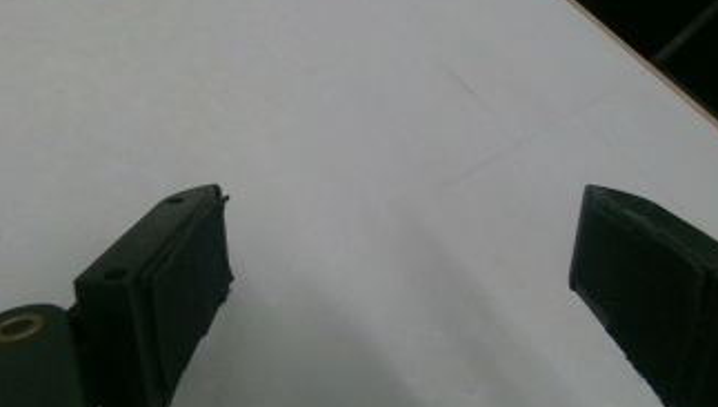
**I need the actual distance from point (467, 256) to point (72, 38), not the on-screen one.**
approximately 139 mm

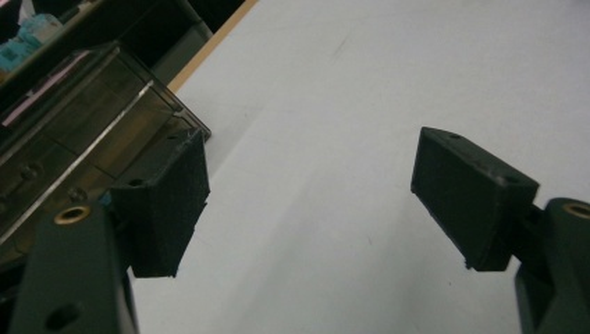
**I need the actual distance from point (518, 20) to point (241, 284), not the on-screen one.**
approximately 239 mm

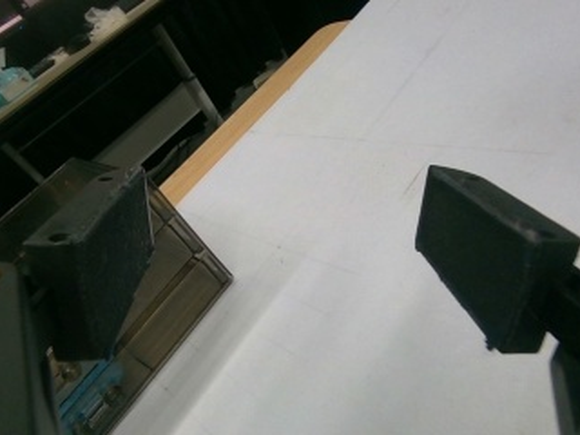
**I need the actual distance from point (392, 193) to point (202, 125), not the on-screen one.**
approximately 1629 mm

